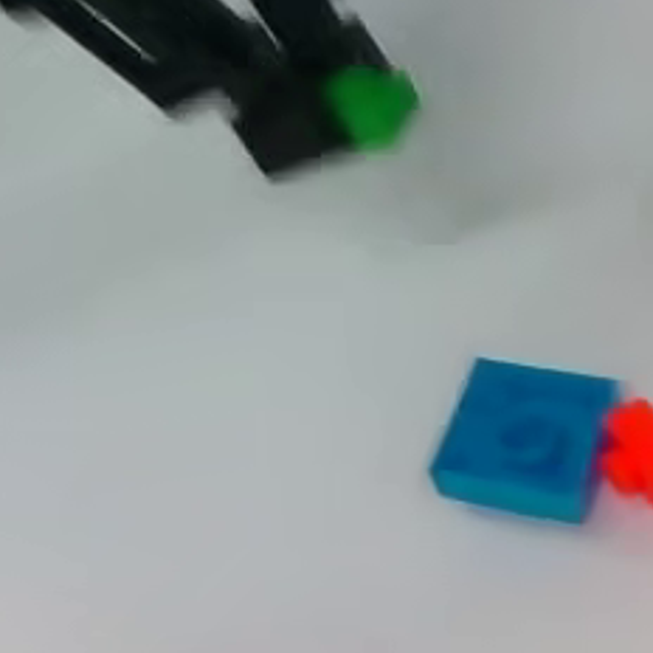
> Pulling the blue block @ x=524, y=434 toward the side edge of the photo it's farthest from: left or right?
left
> I want a half-size crop that includes the blue block @ x=524, y=434. Which half do I discard, right or left?
left
